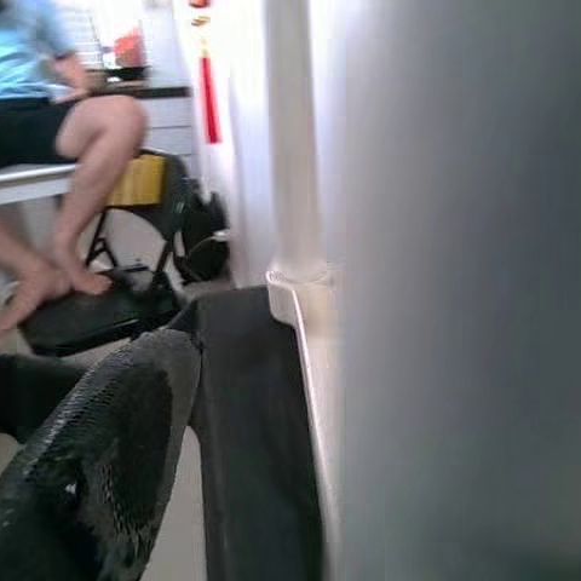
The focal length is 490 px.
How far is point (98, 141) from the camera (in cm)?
100.5
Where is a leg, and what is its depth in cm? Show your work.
Location: (102, 133)
Edge pixels: (68, 275), (109, 97)
Size in the image = sqrt((109 - 68)**2 + (275 - 97)**2) = 183 px
Real size ~ 38.4 cm
Depth = focal length * real size / size in the image = 490 * 38.4 / 183 = 102.8 cm
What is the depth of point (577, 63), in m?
0.107
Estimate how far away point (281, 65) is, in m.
0.381
